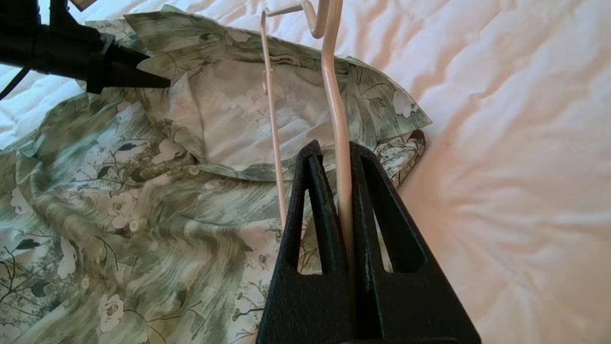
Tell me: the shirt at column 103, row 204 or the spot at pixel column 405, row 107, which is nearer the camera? Should be the spot at pixel column 405, row 107.
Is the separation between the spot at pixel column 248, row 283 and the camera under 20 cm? no
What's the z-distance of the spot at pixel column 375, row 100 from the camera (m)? Roughly 0.402 m from the viewpoint.
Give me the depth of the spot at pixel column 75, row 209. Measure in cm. It's 46.1 cm away.
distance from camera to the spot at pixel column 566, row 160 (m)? Roughly 0.348 m from the viewpoint.
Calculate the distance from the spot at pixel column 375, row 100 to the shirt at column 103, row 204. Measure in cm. Approximately 33.6 cm.
